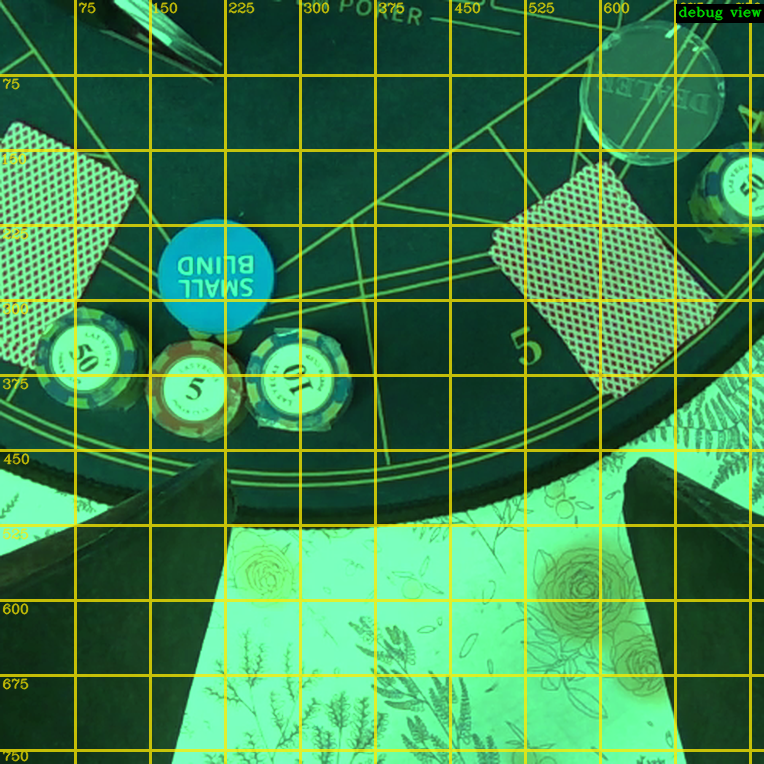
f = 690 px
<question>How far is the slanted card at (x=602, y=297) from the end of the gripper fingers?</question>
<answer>18.4cm.</answer>
